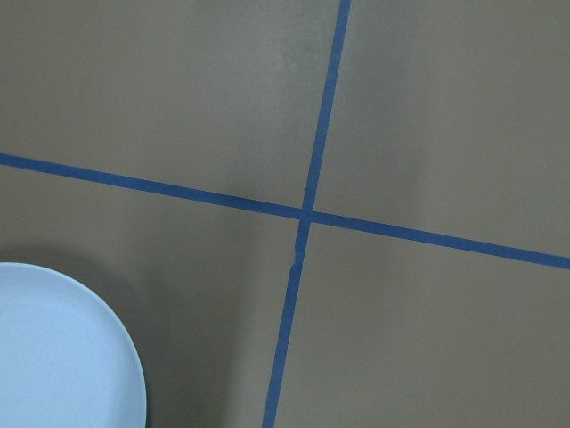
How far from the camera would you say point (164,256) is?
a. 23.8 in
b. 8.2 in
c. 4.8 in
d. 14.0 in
d. 14.0 in
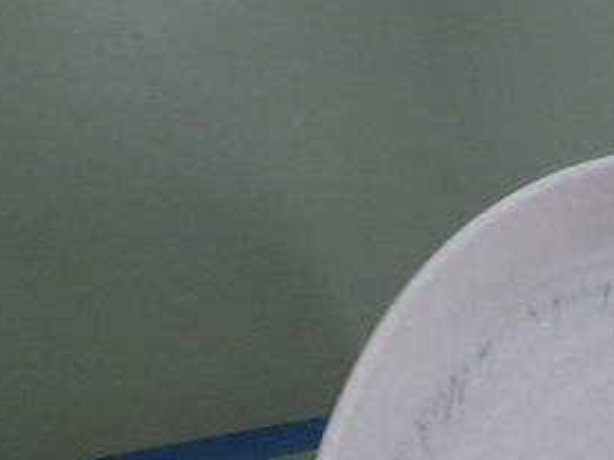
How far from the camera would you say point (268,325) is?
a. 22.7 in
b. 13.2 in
b. 13.2 in
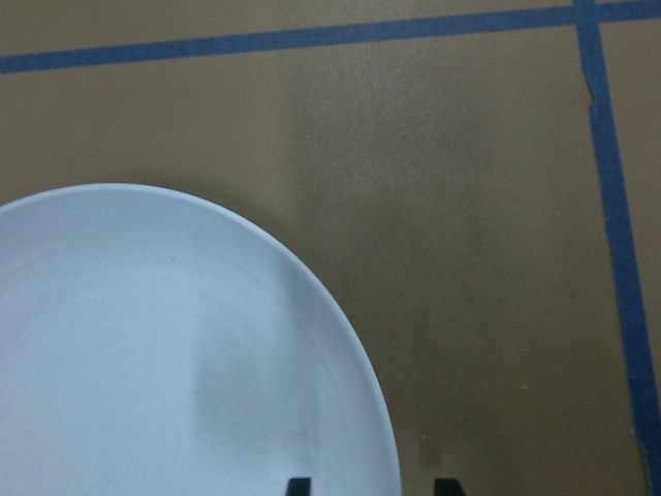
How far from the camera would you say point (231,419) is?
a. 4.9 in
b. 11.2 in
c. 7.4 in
c. 7.4 in
